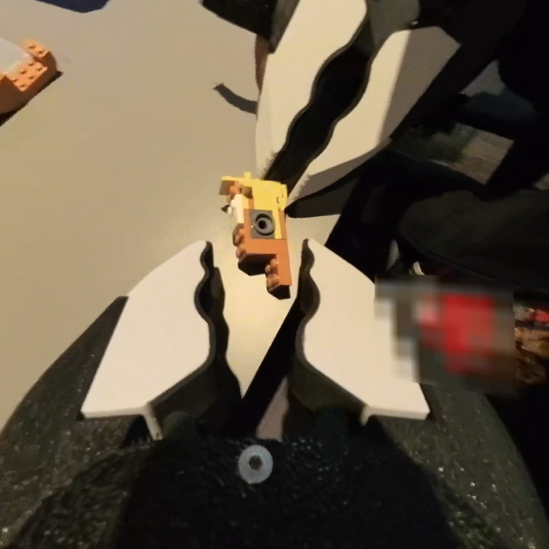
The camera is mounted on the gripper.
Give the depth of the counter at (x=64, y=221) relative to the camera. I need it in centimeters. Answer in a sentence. From the viewpoint of this photo, the counter at (x=64, y=221) is 16.3 centimeters away.
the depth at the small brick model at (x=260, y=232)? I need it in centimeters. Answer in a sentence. From where the picture was taken, the small brick model at (x=260, y=232) is about 14.3 centimeters away.
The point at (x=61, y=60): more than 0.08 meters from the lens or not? Yes
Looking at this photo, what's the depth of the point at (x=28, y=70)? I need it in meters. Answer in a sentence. The estimated depth of the point at (x=28, y=70) from the camera is 0.184 meters.
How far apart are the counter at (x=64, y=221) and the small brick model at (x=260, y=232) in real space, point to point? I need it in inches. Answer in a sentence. The 3D distance between the counter at (x=64, y=221) and the small brick model at (x=260, y=232) comes to 4.7 inches.
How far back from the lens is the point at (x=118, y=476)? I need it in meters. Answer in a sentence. Looking through the camera, the point at (x=118, y=476) is about 0.047 meters away.
